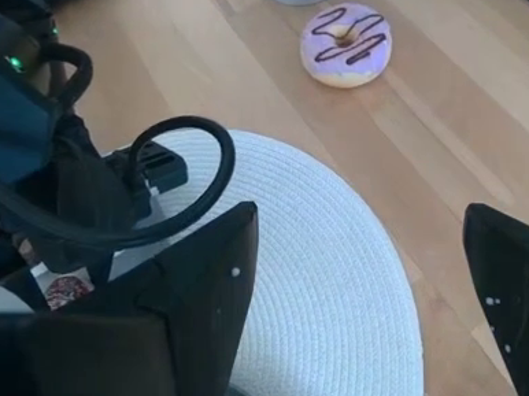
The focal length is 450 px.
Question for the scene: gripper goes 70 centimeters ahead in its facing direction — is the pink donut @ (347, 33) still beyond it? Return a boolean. false
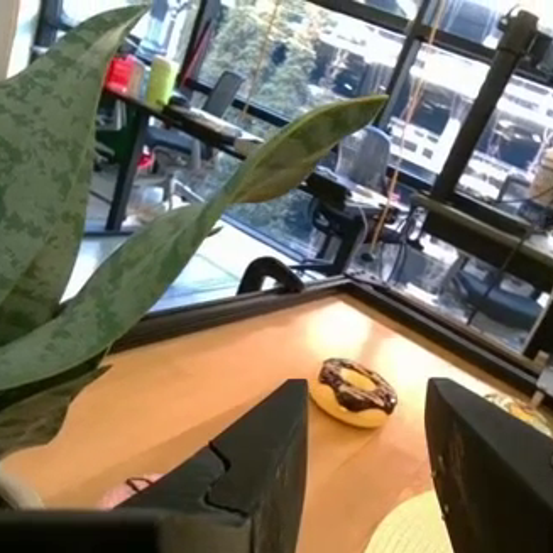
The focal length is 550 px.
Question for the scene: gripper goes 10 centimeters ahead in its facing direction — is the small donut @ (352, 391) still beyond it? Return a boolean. true
